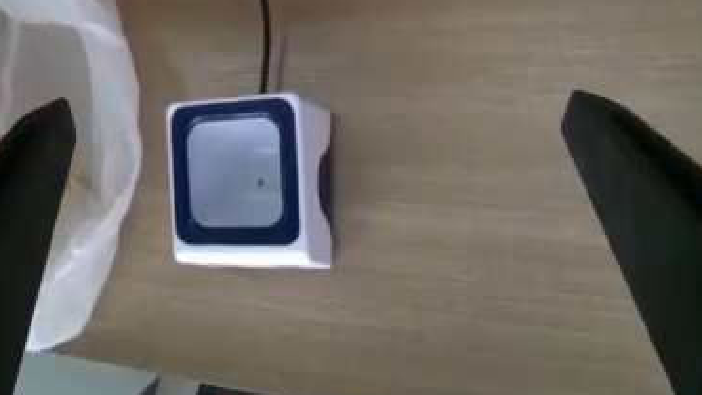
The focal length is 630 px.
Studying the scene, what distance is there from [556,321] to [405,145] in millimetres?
121

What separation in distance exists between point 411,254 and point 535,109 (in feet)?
0.343

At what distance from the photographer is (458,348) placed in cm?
34.9

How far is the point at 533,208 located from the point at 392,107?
96 millimetres

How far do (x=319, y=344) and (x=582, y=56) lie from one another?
0.217m

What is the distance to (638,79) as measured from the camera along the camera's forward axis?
0.344 m

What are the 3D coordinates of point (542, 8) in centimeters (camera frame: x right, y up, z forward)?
(10.6, 10.7, 35.9)

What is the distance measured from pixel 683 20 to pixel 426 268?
0.612 ft

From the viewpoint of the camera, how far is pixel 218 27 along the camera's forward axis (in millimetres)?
407

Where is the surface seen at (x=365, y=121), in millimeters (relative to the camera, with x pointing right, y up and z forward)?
(7, 46, 375)

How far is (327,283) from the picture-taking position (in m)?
0.370

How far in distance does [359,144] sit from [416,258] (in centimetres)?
7.4

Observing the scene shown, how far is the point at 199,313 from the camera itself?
1.267 feet

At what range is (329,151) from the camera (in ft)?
1.242

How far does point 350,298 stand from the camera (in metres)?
0.366

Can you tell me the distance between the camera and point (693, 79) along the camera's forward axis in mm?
338

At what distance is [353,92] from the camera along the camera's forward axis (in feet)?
1.245

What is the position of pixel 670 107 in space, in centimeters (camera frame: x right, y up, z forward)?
(16.2, 4.7, 34.0)
